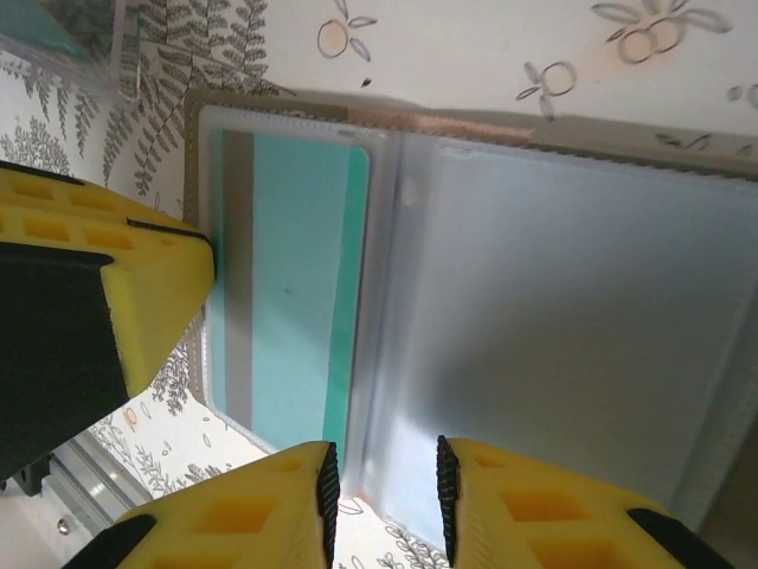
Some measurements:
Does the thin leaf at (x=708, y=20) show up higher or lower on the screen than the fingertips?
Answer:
higher
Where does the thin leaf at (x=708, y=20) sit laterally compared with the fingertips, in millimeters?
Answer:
right by 49
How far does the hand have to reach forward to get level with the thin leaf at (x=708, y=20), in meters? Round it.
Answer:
0.01
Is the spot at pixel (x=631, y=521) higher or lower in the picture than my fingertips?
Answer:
lower
